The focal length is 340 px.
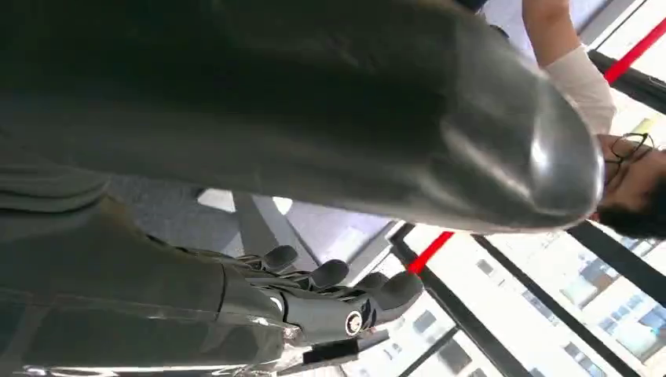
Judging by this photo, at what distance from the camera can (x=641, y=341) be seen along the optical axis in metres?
2.390

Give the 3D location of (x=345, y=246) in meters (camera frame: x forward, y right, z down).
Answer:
(3.188, 0.114, 0.518)

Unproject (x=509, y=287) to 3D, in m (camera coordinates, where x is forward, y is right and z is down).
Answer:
(2.916, 1.516, 0.831)

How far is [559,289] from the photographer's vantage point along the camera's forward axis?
8.908ft

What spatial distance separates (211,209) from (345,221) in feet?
4.265

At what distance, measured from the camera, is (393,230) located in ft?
11.503

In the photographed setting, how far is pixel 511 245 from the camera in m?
2.981

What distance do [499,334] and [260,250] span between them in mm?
2441

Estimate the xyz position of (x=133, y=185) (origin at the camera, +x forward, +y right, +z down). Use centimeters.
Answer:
(136.1, -80.9, -2.1)

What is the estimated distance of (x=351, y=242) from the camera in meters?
3.178

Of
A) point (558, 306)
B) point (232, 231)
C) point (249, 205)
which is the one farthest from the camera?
point (558, 306)

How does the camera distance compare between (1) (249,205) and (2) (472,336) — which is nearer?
(1) (249,205)

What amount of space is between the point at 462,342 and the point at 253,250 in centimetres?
241.5

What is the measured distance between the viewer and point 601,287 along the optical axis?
8.491ft

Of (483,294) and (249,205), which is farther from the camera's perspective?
(483,294)

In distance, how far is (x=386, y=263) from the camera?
139.30 inches

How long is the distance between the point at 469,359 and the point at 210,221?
2519 mm

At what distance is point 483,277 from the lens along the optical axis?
304.1 cm

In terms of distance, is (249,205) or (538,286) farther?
(538,286)

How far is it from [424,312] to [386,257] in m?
0.653

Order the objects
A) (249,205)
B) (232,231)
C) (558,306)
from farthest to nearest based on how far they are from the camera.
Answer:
(558,306) > (232,231) > (249,205)

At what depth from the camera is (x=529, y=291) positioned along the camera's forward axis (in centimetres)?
281.3

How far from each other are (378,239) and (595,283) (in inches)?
71.68
